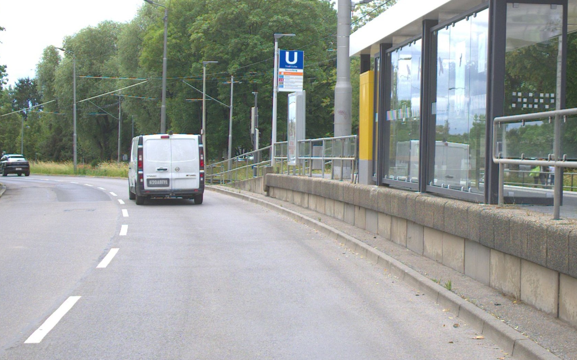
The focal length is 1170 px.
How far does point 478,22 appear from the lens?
44.3ft

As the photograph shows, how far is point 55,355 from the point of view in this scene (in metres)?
8.87

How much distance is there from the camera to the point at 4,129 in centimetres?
4778

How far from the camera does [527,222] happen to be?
10.3m

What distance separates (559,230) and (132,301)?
4726 mm

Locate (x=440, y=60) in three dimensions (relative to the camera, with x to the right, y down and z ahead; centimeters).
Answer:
(202, -157, 1552)

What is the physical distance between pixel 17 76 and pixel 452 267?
35195 millimetres

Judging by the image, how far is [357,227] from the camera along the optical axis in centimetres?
2112

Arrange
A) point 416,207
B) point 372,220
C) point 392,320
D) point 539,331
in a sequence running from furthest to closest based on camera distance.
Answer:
point 372,220, point 416,207, point 392,320, point 539,331

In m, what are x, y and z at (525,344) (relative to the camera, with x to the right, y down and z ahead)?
(1.74, 1.19, 8.58)

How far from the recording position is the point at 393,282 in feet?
45.0

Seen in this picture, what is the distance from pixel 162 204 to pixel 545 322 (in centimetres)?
2324

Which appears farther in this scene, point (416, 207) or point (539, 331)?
point (416, 207)

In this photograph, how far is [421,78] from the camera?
17.0m

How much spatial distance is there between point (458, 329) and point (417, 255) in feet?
18.4

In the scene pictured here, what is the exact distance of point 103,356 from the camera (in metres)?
8.87

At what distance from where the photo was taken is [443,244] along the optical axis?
14.6 meters

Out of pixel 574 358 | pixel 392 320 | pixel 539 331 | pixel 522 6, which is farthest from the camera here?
pixel 522 6

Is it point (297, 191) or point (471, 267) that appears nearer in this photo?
point (471, 267)

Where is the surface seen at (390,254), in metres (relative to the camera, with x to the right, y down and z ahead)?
(1.39, 1.01, 15.95)

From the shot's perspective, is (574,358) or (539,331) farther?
(539,331)

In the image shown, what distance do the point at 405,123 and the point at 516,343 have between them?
9909 mm

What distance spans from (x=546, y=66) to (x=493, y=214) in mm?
41287
